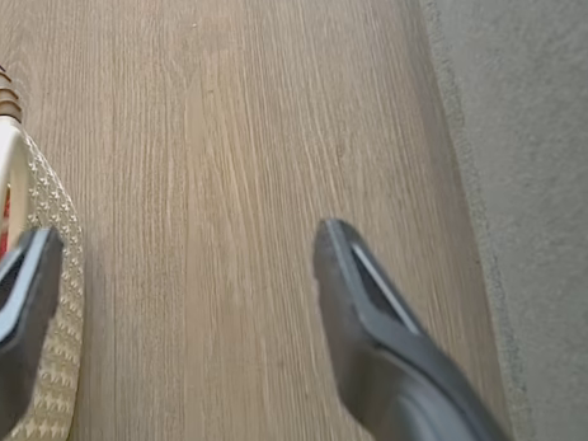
i need the depth for the spot at pixel column 86, row 359
Tell me briefly.
Answer:
Roughly 35.5 centimetres.
Depth-wise, which is further back, the spot at pixel column 333, row 201 or the spot at pixel column 530, row 303? Tell me briefly.
Answer:
the spot at pixel column 333, row 201
Is the spot at pixel column 241, row 357 at less than 60 centimetres from the camera?
Answer:
Yep
Let me know the depth of the spot at pixel column 90, row 338. Tell me briefly.
Answer:
I'd say 35.9 centimetres.
How far back from the lens is the spot at pixel column 431, row 195? Tell me briefly.
Answer:
37.2 centimetres.
Compute the depth of the spot at pixel column 200, row 109 in camera coordinates. Tell me briefly.
Answer:
I'd say 39.7 centimetres.
